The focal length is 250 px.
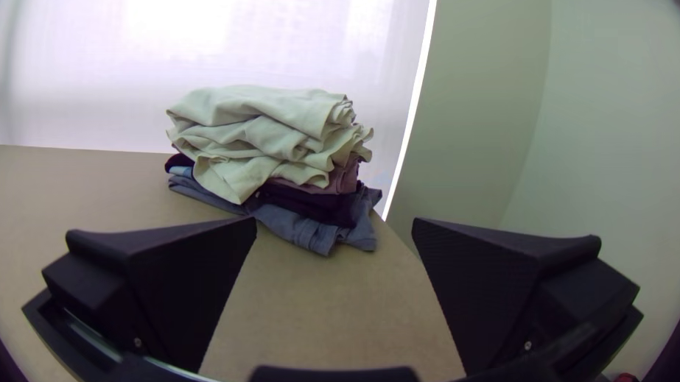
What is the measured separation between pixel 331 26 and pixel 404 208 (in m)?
0.623

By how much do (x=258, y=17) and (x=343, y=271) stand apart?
0.555 meters

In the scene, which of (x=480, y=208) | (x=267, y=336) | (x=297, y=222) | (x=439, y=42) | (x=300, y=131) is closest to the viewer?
(x=267, y=336)

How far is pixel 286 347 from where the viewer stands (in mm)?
178

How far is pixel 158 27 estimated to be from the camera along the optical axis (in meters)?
0.373

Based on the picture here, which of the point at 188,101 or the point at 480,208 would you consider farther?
the point at 480,208

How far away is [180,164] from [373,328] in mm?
372

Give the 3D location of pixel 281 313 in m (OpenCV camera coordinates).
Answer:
(-0.052, 0.115, 0.211)

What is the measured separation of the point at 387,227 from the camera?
0.376 meters

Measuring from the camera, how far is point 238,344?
0.168 metres

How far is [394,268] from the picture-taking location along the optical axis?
11.68 inches

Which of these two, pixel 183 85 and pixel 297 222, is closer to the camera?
pixel 297 222

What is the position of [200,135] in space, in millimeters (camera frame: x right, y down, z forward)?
(-201, -76, 319)

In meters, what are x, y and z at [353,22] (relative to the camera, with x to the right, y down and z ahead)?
(0.038, -0.429, 0.543)

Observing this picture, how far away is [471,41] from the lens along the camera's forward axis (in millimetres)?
639

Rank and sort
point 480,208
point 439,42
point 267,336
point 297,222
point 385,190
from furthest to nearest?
point 480,208, point 385,190, point 439,42, point 297,222, point 267,336

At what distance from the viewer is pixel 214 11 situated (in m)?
0.412

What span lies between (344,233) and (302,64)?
443 millimetres

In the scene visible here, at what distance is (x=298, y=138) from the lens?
27.3 cm

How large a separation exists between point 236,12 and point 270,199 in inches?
17.79

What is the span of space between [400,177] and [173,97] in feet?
2.275

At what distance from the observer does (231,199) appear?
0.303 meters
